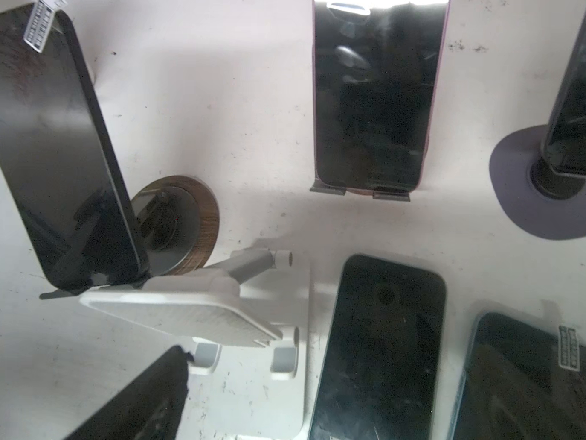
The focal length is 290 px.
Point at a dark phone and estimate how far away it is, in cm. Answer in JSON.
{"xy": [376, 387], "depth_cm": 18.0}
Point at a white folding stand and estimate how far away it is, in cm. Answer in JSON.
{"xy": [237, 303], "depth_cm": 11.3}
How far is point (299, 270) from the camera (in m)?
0.217
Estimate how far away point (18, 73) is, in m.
0.153
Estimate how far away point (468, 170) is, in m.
0.221
